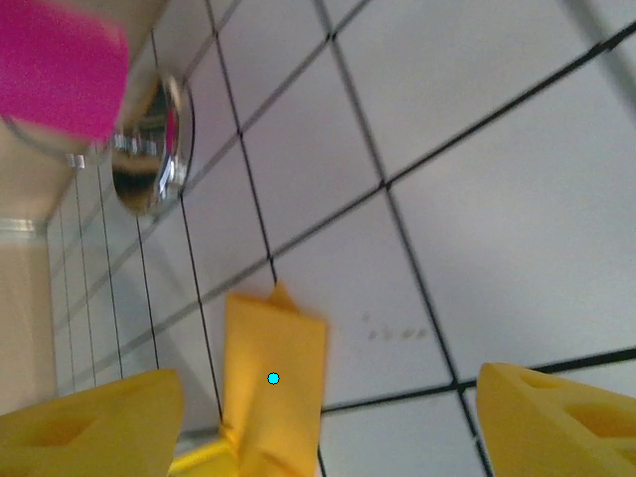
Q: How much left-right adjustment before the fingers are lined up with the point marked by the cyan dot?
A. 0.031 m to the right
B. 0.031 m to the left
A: B
